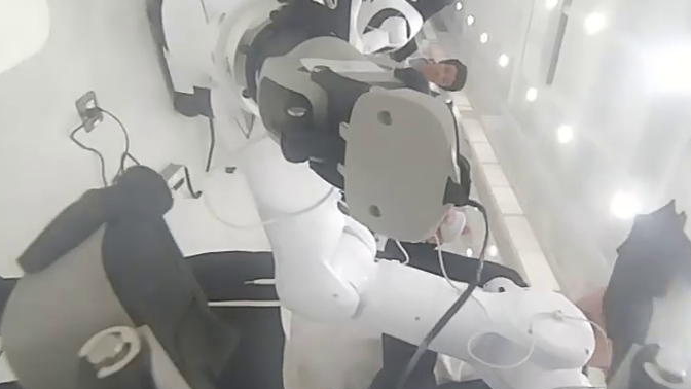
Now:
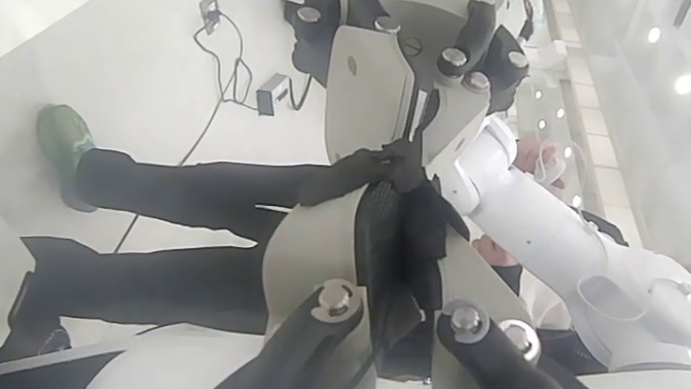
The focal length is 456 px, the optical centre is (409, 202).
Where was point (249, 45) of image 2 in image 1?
[136, 139]
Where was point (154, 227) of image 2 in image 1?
hidden
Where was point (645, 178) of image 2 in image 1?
[548, 220]
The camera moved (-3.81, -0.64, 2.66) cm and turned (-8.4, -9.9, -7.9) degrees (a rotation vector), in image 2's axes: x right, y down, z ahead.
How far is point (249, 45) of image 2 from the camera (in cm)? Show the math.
Match in image 1: (136, 139)
Lens distortion: small
With the camera's turn undone = (136, 139) rotated by (8.4, 9.9, 7.9) degrees = (241, 47)
Parallax in x = 241 − 249 = -8 px, too small to triangulate
Depth ≈ 210.8 cm
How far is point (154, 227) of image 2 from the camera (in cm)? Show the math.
Match in image 1: hidden, so can't triangulate
Depth ≈ 159.3 cm
